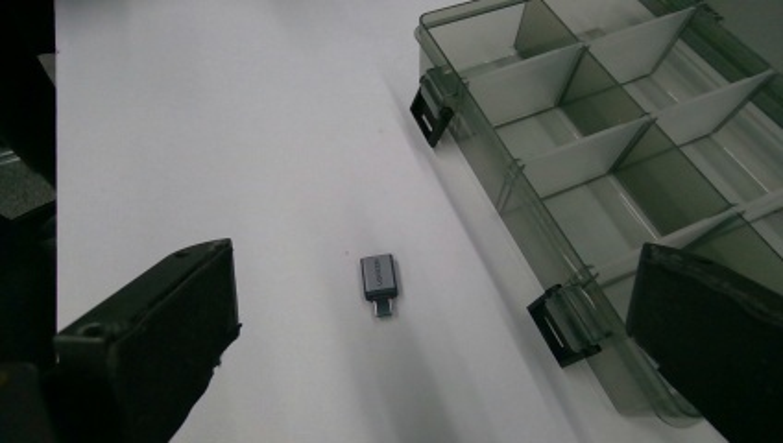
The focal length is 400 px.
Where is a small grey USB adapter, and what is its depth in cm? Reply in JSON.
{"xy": [379, 275], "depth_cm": 17.4}
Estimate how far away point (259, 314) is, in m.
0.176
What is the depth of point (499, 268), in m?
0.181
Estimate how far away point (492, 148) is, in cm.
17.0
